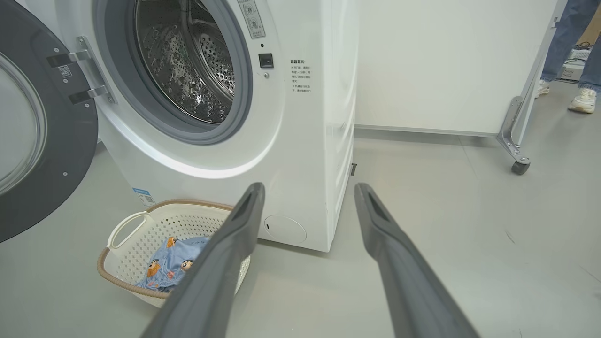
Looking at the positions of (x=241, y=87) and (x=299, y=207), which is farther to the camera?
(x=299, y=207)

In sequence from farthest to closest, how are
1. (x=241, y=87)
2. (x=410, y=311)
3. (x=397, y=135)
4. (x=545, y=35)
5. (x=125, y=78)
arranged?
(x=397, y=135)
(x=545, y=35)
(x=125, y=78)
(x=241, y=87)
(x=410, y=311)

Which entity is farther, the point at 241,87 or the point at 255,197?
the point at 241,87

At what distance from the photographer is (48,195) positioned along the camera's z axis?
0.421 m

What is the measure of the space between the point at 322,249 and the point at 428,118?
716mm

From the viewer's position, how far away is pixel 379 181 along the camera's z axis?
2.676 ft

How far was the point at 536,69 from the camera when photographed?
730 millimetres

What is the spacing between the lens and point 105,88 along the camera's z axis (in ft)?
1.576

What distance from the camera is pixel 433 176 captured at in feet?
2.682

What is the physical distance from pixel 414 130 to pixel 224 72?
781 millimetres

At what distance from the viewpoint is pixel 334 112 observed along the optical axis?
1.371 ft

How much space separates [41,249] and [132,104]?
1.966 feet

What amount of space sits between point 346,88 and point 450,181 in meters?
0.538

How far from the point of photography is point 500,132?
0.880m

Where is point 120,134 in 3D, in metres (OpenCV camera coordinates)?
(-0.411, -0.072, 0.528)

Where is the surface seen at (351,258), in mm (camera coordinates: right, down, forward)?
(129, 229, 570)

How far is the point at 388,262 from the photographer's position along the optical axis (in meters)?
0.073

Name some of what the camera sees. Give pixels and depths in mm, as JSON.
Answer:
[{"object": "basket", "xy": [141, 234], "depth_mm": 544}, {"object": "machine", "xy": [305, 141], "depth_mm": 390}, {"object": "clothes", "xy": [169, 267], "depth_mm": 501}]
